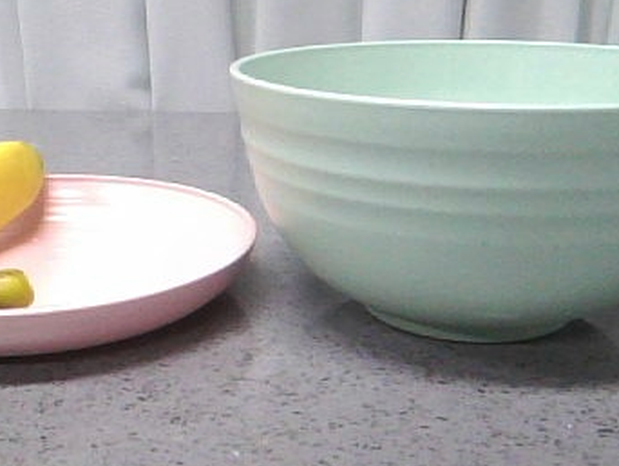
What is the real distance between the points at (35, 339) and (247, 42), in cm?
61.8
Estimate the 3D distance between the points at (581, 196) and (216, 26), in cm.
60.8
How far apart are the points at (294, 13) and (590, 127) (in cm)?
60.3
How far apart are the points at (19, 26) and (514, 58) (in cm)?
54.2
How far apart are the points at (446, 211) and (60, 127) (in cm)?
64.6
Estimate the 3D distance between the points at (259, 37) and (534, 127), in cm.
61.0
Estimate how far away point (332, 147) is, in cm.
28.4
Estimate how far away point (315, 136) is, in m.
0.286
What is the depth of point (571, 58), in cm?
41.4
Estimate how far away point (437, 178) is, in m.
0.269
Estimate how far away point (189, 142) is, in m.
0.848
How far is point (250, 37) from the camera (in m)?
0.837
